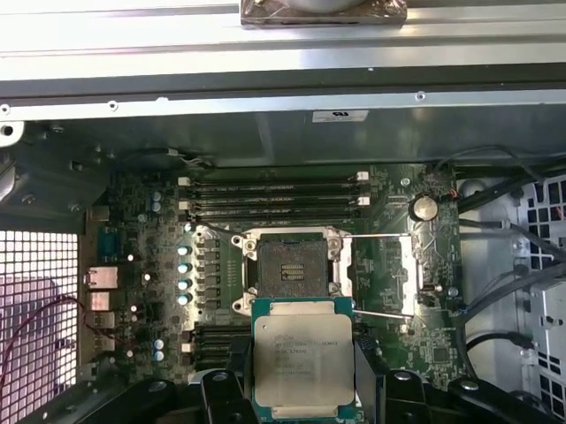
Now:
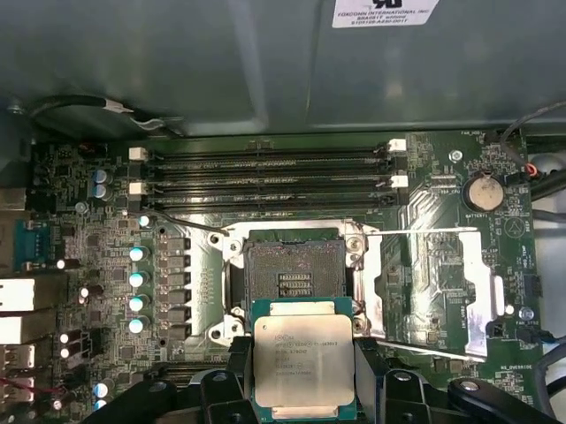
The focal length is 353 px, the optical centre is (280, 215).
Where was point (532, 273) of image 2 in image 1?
[458, 264]
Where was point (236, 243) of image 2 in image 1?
[252, 243]
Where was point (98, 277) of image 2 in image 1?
[154, 267]
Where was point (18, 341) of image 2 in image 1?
[107, 308]
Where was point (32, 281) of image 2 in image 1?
[116, 268]
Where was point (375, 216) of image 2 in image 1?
[348, 224]
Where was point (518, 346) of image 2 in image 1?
[447, 314]
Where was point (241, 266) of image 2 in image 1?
[255, 259]
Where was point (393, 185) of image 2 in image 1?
[359, 203]
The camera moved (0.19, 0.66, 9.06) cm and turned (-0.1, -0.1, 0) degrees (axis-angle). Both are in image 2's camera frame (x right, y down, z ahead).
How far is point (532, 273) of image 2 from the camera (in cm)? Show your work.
Match in image 1: (458, 264)
Lens distortion: small
Without the rotation = (458, 264) rotated by (0.1, 0.1, 0) degrees = (459, 263)
Parallax in x = 459 - 532 = -73 px
Pixels from centre = 459 - 280 = 179 px
Depth = (focal length × move right - pixels from centre × move ahead) / parallax = (353 × 0.19 - 179 × 9.06) / (-73) = (67.07 - 1621.74) / (-73) = -1554.67 / (-73) = 21.3 cm
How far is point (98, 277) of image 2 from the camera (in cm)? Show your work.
Match in image 1: (154, 267)
Lens distortion: small
Without the rotation = (154, 267) rotated by (0.1, 0.1, 0) degrees = (155, 266)
Parallax in x = 155 - 98 = 57 px
Pixels from centre = 155 - 280 = -125 px
Depth = (focal length × move right - pixels from centre × move ahead) / parallax = (353 × 0.19 - (-125) × 9.06) / 57 = (67.07 - (-1132.5)) / 57 = 1199.57 / 57 = 21.0 cm
